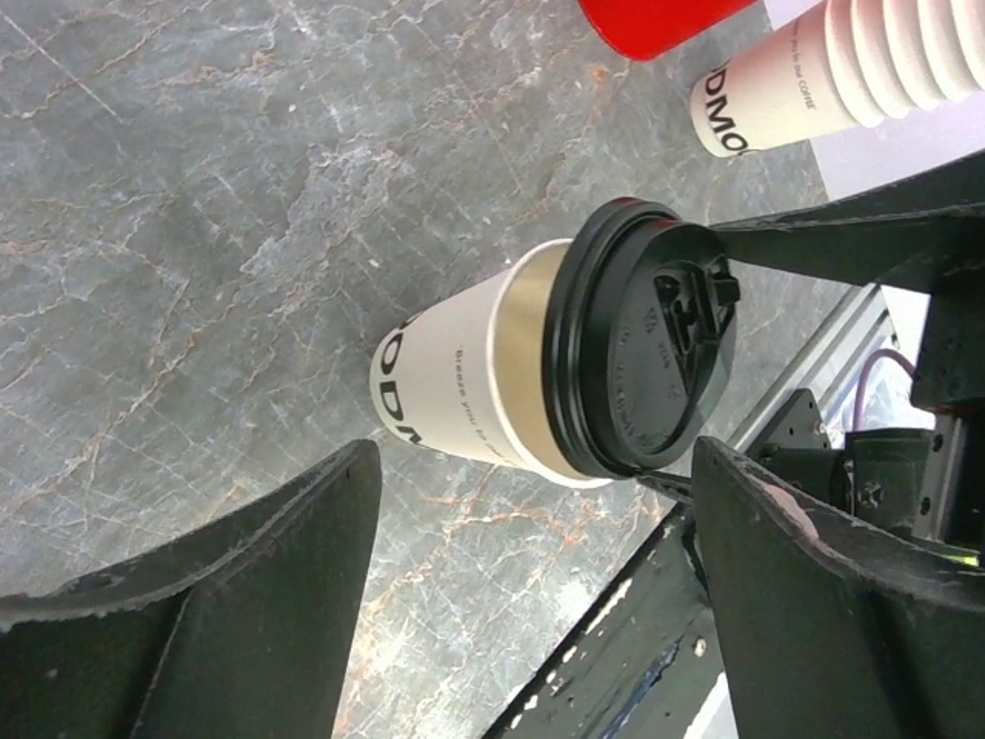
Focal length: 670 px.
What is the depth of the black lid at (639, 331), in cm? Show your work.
Actual span ≈ 8.4 cm
Opposite edges: (623, 476), (655, 204)
Span in the image = √((655 − 623)² + (476 − 204)²) = 274 px
Distance = focal length × actual span / span in the image = 670 × 8.4 / 274 = 20.5 cm
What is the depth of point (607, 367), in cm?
18.4
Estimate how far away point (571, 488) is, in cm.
38.0
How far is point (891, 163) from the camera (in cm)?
61.7
